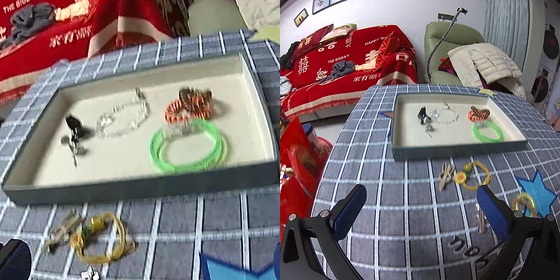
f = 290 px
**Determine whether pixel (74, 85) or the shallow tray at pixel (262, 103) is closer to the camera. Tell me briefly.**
Closer: the shallow tray at pixel (262, 103)

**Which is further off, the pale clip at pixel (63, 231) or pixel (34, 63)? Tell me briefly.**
I'd go with pixel (34, 63).

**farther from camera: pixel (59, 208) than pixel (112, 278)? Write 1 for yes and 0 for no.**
1

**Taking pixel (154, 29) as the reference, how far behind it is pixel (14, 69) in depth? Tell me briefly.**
Around 0.25 meters, I think.

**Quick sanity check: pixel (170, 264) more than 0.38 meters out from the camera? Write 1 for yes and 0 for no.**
0

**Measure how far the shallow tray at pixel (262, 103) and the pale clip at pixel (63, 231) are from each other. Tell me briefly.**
Just about 0.24 meters.

